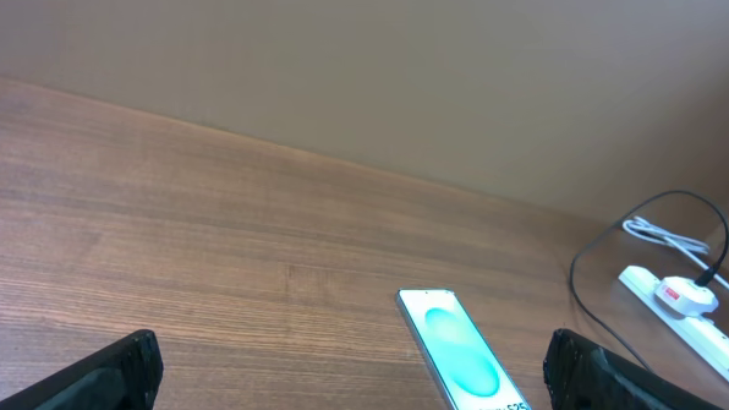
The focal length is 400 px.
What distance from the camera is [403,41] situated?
555 mm

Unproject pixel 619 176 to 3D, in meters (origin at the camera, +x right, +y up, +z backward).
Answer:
(0.484, 0.053, -0.757)

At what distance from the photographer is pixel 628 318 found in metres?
0.511

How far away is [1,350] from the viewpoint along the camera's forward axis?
223 mm

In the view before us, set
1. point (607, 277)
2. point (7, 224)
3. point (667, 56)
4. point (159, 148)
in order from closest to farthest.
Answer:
1. point (7, 224)
2. point (159, 148)
3. point (607, 277)
4. point (667, 56)

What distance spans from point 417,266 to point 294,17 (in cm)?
35.4

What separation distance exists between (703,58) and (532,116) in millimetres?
289

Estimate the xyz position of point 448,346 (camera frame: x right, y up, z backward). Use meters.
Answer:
(0.073, -0.123, -0.344)

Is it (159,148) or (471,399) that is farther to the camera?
(159,148)

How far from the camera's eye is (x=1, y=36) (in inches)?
18.44

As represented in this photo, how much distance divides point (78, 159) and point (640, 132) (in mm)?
848

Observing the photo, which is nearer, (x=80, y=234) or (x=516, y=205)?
(x=80, y=234)

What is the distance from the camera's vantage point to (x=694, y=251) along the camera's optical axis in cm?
82.1

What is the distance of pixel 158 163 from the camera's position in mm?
444

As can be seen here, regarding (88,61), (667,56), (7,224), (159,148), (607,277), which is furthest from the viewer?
(667,56)

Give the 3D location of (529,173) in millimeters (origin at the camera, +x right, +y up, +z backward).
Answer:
(295, 57, -718)

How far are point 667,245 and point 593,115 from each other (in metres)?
0.360

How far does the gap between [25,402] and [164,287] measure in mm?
265

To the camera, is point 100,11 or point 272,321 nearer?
point 272,321

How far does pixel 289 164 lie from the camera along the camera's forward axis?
21.83 inches

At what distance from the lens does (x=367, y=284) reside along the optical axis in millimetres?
390

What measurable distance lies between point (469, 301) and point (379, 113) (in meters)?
0.317

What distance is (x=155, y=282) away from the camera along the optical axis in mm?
303
